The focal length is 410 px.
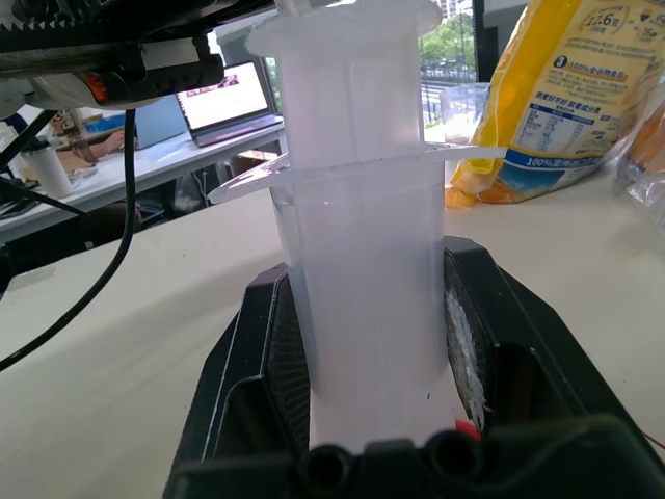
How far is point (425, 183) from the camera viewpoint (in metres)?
0.076

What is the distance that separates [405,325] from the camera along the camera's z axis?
0.271 feet

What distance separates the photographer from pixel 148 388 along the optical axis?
0.254 m

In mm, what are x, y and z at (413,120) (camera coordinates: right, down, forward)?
(16, -24, 77)

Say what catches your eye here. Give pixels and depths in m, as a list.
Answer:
- barrel [364,260]: 0.078 m

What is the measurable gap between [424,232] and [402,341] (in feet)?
0.074

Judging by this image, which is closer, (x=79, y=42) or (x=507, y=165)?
(x=79, y=42)

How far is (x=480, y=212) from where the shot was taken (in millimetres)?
391

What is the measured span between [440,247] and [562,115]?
0.302 metres

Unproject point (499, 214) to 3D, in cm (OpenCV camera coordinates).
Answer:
(15.9, -3.1, 38.1)

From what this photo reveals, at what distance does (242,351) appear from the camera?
0.066 meters

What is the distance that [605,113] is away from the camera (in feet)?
1.005

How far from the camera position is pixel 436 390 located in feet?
0.293

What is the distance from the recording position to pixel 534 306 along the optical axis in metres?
0.066

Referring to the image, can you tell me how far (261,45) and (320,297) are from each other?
0.156 ft

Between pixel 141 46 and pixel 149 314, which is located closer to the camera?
pixel 141 46

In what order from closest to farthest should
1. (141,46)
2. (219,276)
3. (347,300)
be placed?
(347,300) < (141,46) < (219,276)

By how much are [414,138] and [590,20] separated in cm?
29.5
